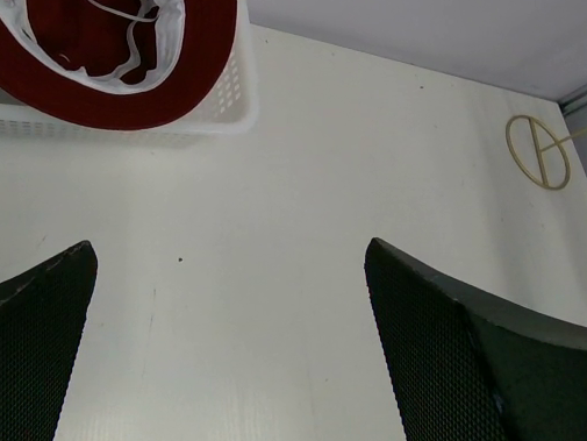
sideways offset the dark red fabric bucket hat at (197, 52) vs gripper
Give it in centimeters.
3.1 cm to the left
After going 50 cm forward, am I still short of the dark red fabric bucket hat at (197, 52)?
Nope
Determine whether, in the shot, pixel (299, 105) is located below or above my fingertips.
Above
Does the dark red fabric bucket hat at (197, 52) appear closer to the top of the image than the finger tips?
Yep
